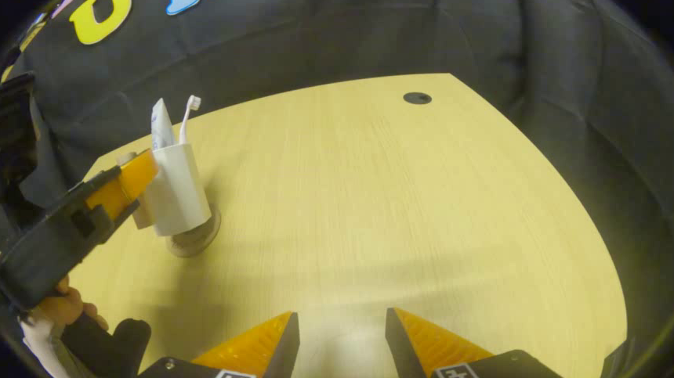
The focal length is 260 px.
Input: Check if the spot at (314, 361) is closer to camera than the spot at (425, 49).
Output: Yep.
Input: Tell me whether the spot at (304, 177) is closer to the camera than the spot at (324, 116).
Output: Yep.
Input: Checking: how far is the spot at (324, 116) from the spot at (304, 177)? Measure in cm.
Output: Roughly 19.0 cm.
